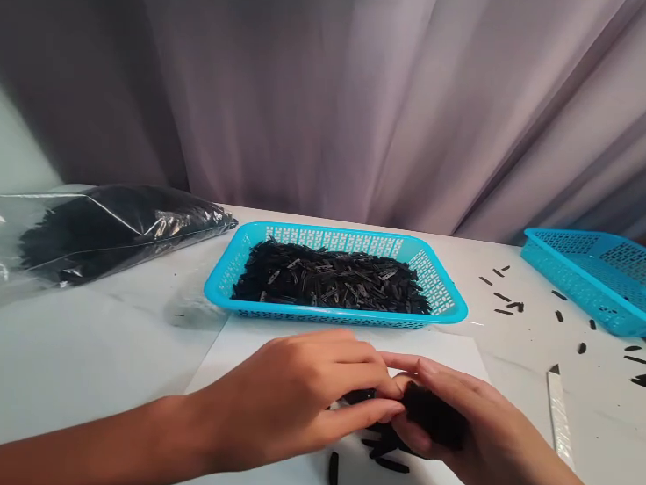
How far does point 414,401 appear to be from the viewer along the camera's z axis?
0.604 feet

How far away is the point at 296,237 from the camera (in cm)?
42.6

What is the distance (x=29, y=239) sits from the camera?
348 mm

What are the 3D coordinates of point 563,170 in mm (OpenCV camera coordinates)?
(365, -143, 435)

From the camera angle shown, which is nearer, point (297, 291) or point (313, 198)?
point (297, 291)

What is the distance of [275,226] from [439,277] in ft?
0.816

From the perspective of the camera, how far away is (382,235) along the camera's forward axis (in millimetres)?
434

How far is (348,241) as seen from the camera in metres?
0.430

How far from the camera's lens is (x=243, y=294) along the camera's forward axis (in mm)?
304

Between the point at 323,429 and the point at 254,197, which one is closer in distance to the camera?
the point at 323,429

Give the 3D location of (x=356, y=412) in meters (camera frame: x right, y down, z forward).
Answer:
(0.020, 0.136, 0.153)

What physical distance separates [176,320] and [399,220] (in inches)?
19.13

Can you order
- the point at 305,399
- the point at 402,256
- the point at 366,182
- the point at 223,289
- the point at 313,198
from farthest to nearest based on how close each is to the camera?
the point at 313,198 > the point at 366,182 > the point at 402,256 > the point at 223,289 > the point at 305,399

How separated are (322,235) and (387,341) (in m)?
0.219

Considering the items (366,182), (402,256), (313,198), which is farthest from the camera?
(313,198)

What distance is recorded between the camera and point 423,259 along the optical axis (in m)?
0.397

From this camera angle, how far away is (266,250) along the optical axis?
398 millimetres

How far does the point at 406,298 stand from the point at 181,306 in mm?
275

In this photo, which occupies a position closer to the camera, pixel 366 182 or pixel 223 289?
pixel 223 289

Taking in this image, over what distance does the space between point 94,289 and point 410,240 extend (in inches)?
17.06

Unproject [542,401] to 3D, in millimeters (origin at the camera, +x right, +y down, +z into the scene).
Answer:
(221, 213, 258)

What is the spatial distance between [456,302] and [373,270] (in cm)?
11.8

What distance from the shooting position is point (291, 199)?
1.937 ft
